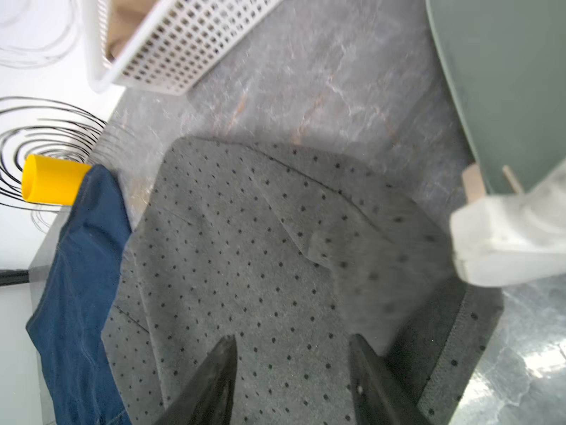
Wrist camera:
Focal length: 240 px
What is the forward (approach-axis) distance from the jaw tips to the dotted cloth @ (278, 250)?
Roughly 136 millimeters.

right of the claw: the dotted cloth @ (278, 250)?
No.

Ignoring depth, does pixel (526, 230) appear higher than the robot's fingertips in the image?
Yes.

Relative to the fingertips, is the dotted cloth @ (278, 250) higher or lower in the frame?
Higher.

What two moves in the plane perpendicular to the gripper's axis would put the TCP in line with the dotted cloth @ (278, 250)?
Left by 16 millimeters; down by 51 millimeters.

